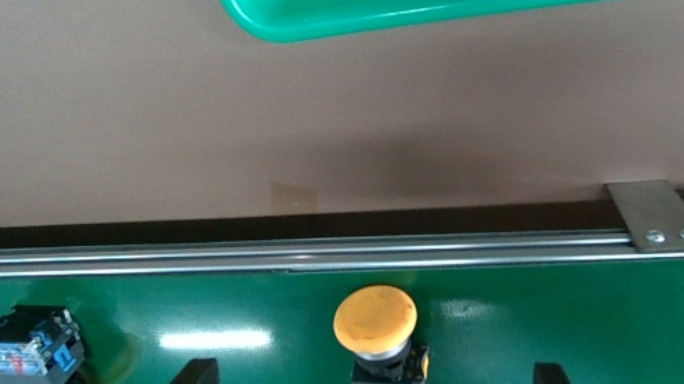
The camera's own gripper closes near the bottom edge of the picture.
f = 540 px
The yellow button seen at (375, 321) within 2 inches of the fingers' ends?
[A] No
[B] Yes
[A] No
